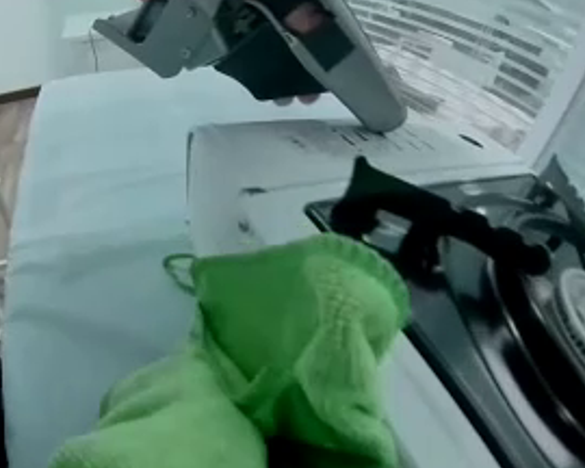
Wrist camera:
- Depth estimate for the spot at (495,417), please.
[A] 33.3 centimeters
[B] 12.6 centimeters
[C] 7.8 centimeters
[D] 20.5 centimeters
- C
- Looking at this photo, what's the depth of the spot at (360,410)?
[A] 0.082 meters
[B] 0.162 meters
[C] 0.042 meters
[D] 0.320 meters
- A
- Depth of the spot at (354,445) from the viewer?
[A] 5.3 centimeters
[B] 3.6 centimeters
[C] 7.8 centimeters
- C
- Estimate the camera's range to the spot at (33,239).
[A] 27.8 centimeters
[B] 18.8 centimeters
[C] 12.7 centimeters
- B
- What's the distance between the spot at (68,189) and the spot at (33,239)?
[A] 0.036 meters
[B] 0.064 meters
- B
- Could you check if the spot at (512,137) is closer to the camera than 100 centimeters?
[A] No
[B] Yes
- B
